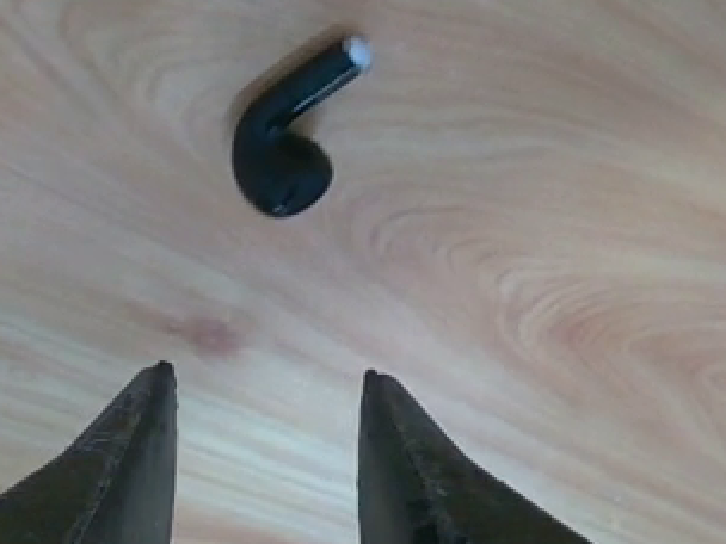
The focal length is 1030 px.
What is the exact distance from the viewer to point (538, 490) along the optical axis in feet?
0.926

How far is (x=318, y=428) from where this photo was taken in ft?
0.816

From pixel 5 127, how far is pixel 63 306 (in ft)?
0.159

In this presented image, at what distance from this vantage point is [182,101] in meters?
0.166

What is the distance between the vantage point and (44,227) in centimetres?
18.5

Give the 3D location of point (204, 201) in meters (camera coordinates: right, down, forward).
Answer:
(-0.029, -0.013, 0.184)

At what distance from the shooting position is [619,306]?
0.221m

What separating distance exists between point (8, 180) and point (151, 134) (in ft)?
0.090

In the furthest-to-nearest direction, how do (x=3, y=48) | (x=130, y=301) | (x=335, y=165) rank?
(x=130, y=301) > (x=335, y=165) > (x=3, y=48)

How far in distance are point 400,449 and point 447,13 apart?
0.243 feet

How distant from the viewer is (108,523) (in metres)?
0.090

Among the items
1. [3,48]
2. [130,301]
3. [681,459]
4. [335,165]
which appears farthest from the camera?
[681,459]

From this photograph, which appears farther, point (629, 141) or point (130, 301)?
point (130, 301)

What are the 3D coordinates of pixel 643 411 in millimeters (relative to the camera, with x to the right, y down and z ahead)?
(67, 34, 255)

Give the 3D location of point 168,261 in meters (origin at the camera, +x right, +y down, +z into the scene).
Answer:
(-0.038, -0.002, 0.196)

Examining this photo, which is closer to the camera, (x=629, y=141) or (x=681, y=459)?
(x=629, y=141)

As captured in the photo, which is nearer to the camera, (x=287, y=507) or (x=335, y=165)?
(x=335, y=165)

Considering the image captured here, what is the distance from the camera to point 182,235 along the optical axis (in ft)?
0.625

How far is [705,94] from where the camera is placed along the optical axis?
0.579 ft

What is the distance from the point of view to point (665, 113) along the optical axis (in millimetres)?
179

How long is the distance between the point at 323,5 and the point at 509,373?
11.1 centimetres

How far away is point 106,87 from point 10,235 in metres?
0.041

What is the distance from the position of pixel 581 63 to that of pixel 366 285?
2.48 inches
